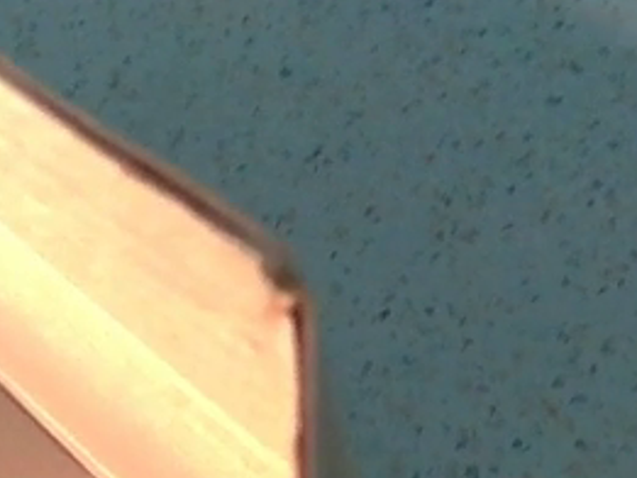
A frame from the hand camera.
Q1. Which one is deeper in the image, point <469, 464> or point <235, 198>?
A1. point <235, 198>

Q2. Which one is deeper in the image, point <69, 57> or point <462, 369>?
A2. point <69, 57>

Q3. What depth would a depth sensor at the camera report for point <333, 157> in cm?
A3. 25.3 centimeters

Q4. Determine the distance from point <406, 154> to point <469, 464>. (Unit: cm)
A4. 8.3 centimeters

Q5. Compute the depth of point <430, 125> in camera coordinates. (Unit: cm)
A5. 25.3 centimeters

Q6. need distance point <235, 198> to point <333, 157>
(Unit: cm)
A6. 2.8 centimeters

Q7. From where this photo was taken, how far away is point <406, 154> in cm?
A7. 25.0 centimeters

